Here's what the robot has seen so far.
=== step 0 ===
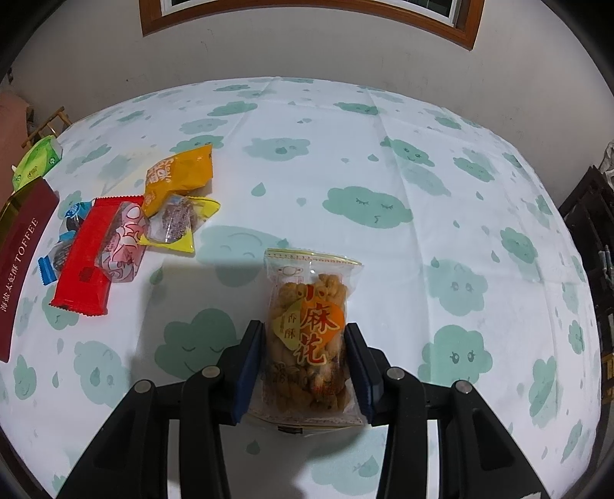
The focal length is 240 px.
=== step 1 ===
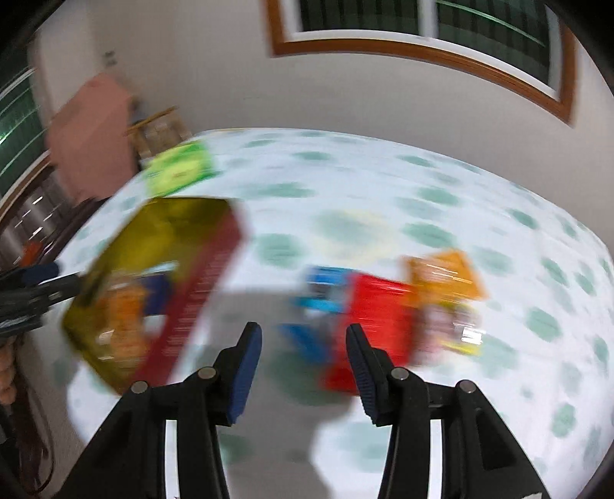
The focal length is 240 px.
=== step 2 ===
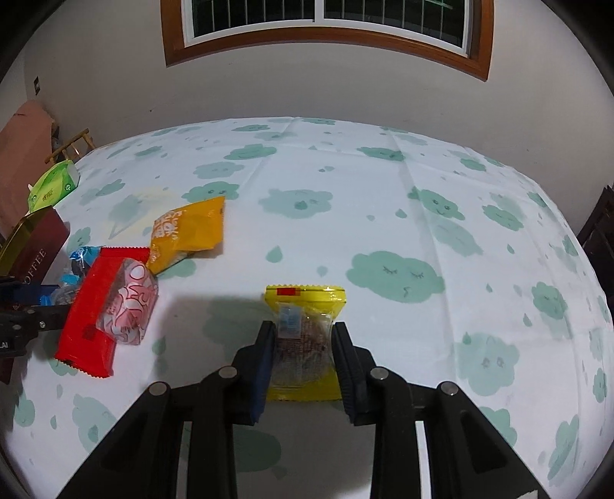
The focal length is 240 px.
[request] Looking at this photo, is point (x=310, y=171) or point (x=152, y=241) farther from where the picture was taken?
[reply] point (x=310, y=171)
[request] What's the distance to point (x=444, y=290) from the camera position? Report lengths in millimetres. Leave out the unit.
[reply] 148
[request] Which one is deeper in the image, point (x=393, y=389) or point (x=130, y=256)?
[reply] point (x=130, y=256)
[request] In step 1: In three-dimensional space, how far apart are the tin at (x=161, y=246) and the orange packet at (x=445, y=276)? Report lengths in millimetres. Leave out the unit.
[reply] 352
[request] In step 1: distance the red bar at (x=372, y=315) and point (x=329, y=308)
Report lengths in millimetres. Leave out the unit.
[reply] 37
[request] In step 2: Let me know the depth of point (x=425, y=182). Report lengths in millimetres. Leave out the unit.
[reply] 241
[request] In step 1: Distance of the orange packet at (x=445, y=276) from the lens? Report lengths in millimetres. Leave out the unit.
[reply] 194
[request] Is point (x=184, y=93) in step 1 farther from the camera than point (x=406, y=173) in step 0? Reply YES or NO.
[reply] YES
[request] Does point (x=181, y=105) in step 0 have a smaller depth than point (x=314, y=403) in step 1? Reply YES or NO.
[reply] NO
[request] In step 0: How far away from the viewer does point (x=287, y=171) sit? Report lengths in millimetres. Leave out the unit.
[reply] 195
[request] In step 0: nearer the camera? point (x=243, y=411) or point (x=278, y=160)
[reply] point (x=243, y=411)
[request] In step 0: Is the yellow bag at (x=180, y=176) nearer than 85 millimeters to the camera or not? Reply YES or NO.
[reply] NO
